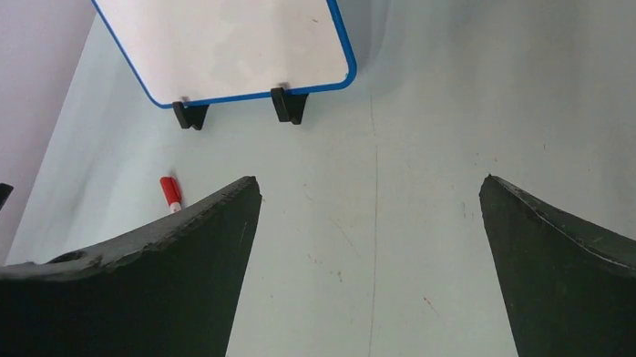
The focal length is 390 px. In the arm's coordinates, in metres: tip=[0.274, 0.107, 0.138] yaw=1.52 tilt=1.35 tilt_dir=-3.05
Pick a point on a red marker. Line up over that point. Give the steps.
Red marker: pixel (168, 181)
Spot straight below the gripper: (475, 235)
Error right in the picture ≈ -0.332 m
Error up in the picture ≈ 0.088 m
Picture right, in the arm's axes = (cos(yaw), sin(yaw)) = (cos(1.52), sin(1.52)) = (0.051, 0.999)
Picture up, in the arm's axes = (-sin(yaw), cos(yaw)) = (-0.999, 0.051)
Move = error right × picture right + error up × picture up = -0.332 × (0.051, 0.999) + 0.088 × (-0.999, 0.051) = (-0.105, -0.327) m
New position = tip + move = (0.274, 0.107) + (-0.105, -0.327) = (0.169, -0.220) m
Length of the move = √((-0.105)² + (-0.327)²) = 0.343 m
Lined up before the move (within 0.02 m)? 0.343 ≥ 0.02, so no
